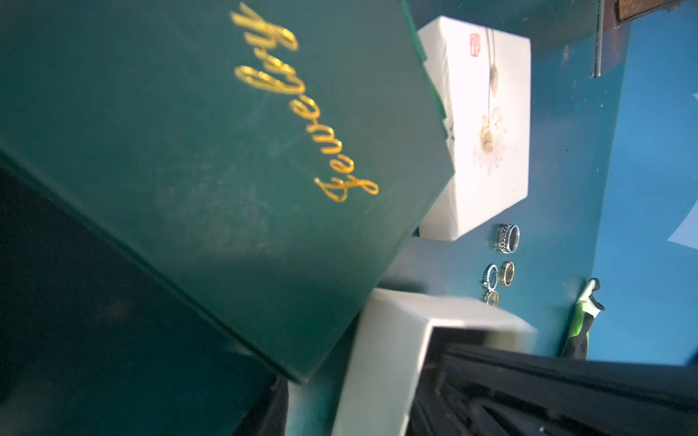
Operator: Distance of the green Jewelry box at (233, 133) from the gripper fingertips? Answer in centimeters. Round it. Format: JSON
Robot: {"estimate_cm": 9}
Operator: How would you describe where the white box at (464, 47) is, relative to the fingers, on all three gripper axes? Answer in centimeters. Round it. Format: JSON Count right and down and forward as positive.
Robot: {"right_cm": 5, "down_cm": -11, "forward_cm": 6}
